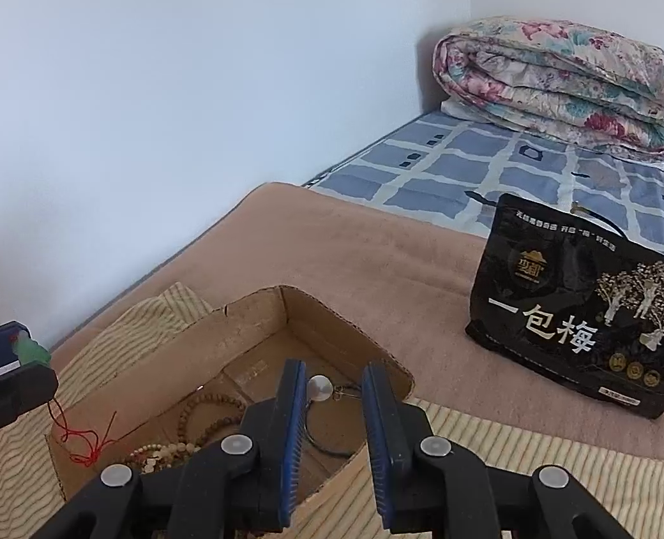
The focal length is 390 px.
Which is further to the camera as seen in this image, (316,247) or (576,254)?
(316,247)

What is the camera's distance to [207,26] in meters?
0.444

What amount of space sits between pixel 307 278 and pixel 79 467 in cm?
32.9

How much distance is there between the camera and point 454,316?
41.1cm

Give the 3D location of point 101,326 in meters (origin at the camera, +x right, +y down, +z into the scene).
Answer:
(-0.280, 0.069, 0.416)

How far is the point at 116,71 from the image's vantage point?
0.368 metres

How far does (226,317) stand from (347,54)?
0.619m

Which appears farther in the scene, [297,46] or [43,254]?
[297,46]

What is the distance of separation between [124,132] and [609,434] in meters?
0.615

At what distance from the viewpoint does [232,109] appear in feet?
1.772

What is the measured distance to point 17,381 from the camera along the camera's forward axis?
0.365 feet

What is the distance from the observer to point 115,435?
0.290 meters

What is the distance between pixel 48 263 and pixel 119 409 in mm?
219

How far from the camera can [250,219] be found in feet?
1.893

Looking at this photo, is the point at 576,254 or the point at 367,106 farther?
the point at 367,106

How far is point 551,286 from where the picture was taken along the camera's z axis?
1.020 feet

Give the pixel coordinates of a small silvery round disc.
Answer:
[320, 388]

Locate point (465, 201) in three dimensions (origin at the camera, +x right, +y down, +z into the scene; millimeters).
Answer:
(221, -112, 622)
